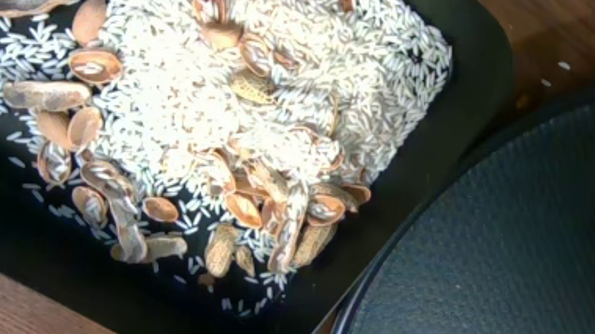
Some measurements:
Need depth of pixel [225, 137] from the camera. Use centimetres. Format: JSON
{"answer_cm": 22.0}
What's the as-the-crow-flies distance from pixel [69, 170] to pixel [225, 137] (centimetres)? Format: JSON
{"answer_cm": 6.8}
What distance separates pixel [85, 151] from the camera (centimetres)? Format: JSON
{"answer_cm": 22.8}
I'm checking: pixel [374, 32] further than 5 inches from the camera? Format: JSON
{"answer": true}
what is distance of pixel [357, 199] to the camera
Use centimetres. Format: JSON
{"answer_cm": 23.4}
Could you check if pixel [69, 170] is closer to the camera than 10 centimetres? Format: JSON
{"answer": false}
